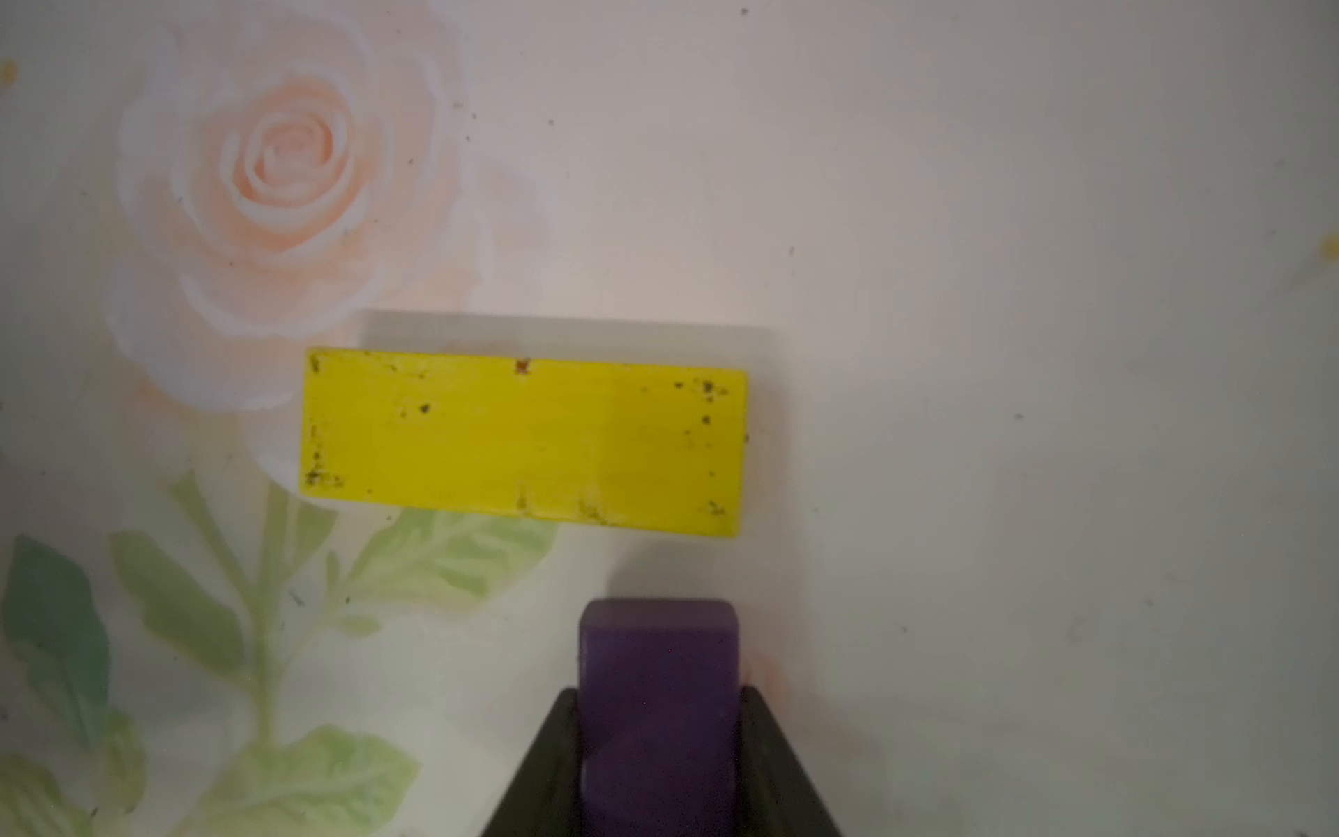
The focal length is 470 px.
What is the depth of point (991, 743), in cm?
9.3
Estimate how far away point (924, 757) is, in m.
0.095
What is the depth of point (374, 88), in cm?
10.8
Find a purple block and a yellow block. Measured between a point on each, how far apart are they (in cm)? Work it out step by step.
Purple block: at (658, 695), depth ≈ 8.5 cm
Yellow block: at (522, 443), depth ≈ 8.9 cm
Difference across the image ≈ 5.0 cm
Depth difference = 8.9 - 8.5 = 0.4 cm
Straight-line distance = sqrt(difference across the image^2 + depth difference^2) = sqrt(5.0^2 + 0.4^2) = 5.0 cm
